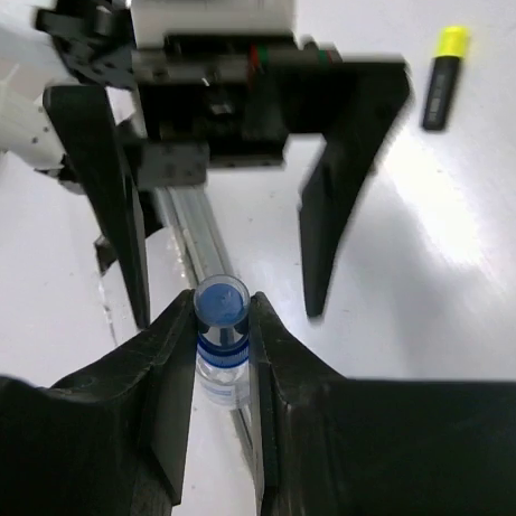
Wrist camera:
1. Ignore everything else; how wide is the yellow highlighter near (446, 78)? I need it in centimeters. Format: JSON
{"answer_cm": 2.7}
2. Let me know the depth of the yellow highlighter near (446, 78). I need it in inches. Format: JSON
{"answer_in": 17.1}
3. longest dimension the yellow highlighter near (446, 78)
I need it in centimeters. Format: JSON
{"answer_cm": 10.9}
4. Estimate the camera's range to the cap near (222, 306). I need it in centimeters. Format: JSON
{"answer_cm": 12.9}
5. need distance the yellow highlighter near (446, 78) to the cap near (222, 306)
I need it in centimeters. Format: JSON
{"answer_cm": 41.2}
